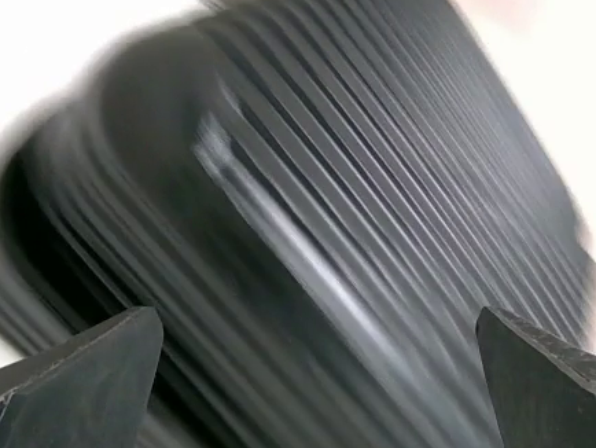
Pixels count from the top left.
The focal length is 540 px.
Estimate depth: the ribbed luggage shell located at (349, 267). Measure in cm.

24.2

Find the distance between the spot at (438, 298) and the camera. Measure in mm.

277

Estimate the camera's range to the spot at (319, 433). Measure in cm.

24.2

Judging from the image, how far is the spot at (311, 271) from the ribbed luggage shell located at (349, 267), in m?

0.023

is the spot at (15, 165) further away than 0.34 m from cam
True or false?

false

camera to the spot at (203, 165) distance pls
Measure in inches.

8.5

